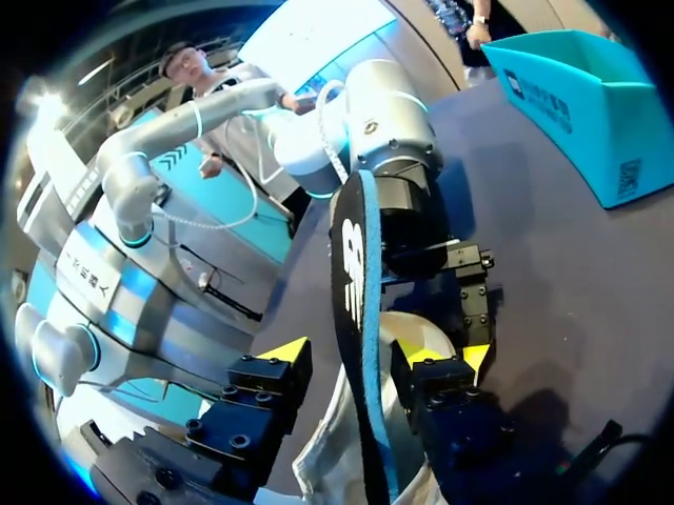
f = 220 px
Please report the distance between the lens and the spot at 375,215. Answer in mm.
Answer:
77
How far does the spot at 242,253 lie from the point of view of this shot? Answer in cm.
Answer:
225.0
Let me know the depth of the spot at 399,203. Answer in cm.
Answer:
12.3
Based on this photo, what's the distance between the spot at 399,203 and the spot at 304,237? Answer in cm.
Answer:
47.2
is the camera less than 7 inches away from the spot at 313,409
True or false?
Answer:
False
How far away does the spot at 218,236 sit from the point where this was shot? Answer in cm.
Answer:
206.7
